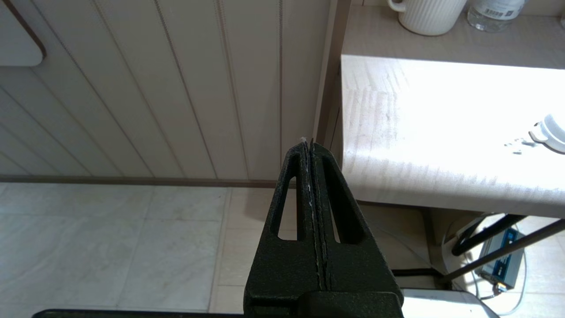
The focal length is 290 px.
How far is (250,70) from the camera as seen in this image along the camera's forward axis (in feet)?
2.01

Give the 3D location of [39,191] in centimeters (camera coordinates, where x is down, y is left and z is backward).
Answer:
(10.3, 87.2, -101.3)

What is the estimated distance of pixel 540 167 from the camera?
293 mm

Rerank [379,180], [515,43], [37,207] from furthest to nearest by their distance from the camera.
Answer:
[37,207] > [515,43] > [379,180]

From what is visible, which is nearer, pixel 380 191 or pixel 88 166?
pixel 380 191

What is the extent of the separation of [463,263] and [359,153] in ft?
2.40

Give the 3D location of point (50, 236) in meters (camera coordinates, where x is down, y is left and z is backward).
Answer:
(0.237, 0.750, -0.914)

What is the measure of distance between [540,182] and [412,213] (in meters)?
0.70

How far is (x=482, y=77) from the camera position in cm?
36.7

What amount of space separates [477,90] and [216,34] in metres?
0.45

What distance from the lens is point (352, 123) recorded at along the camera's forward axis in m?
0.32

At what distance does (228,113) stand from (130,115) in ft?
0.84

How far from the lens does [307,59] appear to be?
1.911 ft

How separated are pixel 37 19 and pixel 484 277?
118.5 centimetres

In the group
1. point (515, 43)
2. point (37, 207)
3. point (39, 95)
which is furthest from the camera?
point (37, 207)

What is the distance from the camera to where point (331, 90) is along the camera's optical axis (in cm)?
42.4

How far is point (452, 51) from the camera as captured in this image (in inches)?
15.69

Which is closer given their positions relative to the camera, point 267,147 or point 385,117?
point 385,117

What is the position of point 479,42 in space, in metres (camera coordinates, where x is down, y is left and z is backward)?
(-0.174, -0.284, -0.412)

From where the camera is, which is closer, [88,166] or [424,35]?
[424,35]

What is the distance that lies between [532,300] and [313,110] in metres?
0.78

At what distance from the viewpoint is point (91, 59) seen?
0.60 metres

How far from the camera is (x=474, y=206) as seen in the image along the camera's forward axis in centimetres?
31.2
